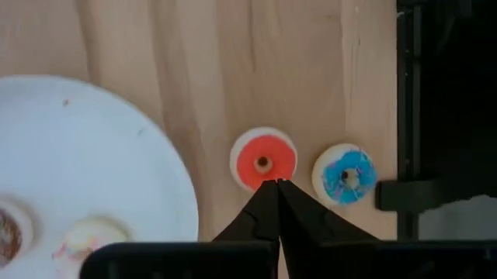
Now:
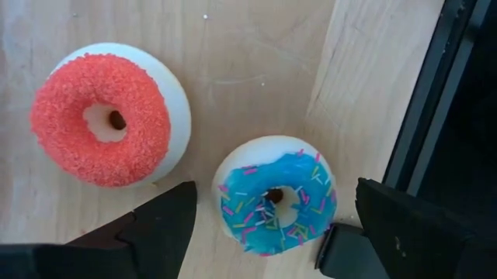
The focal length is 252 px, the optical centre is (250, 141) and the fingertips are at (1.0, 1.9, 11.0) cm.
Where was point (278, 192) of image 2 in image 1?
[345, 172]
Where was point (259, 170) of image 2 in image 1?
[336, 163]
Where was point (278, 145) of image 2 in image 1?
[340, 149]
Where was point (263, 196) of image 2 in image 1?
[340, 176]
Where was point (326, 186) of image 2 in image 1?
[368, 161]
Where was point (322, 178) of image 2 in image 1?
[365, 158]
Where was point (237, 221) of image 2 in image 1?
[331, 190]
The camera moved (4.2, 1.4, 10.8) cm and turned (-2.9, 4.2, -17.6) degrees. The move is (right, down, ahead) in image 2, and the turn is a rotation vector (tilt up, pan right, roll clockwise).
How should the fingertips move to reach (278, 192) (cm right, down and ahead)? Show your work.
In image 1: (345, 172)
Lens distortion: small
Without the rotation = (345, 172) rotated by (2.9, -4.2, 17.6) degrees = (313, 182)
Disparity in x = 313 - 278 = 35 px
Pixels from centre = 313 - 250 = 63 px
Depth = (focal length * move right - pixels from centre * move ahead) / disparity = (252 * 4.2 - 63 * 10.8) / 35 = (1058.4 - 680.4) / 35 = 378 / 35 = 10.8 cm
Right of the camera = (x - centre x) * depth / focal length = (278 - 250) * 10.8 / 252 = 1.2 cm
Down from the camera = (y - centre y) * depth / focal length = (192 - 141) * 10.8 / 252 = 2.2 cm
Offset = (right, down, depth) - fingertips = (1.2, 2.2, 10.8) - (1.0, 1.9, 11.0) = (0.2, 0.3, -0.2) cm
If I closed now, would that point be between the fingertips? yes
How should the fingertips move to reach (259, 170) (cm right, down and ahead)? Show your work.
In image 1: (336, 163)
Lens distortion: small
Without the rotation = (336, 163) rotated by (2.9, -4.2, 17.6) degrees = (307, 172)
Disparity in x = 307 - 259 = 48 px
Pixels from centre = 307 - 250 = 57 px
Depth = (focal length * move right - pixels from centre * move ahead) / disparity = (252 * 4.2 - 57 * 10.8) / 48 = (1058.4 - 615.6) / 48 = 442.8 / 48 = 9.2 cm
Right of the camera = (x - centre x) * depth / focal length = (259 - 250) * 9.2 / 252 = 0.3 cm
Down from the camera = (y - centre y) * depth / focal length = (170 - 141) * 9.2 / 252 = 1.1 cm
Offset = (right, down, depth) - fingertips = (0.3, 1.1, 9.2) - (1.0, 1.9, 11.0) = (-0.7, -0.8, -1.8) cm
If I closed now, would that point be between the fingertips? maybe
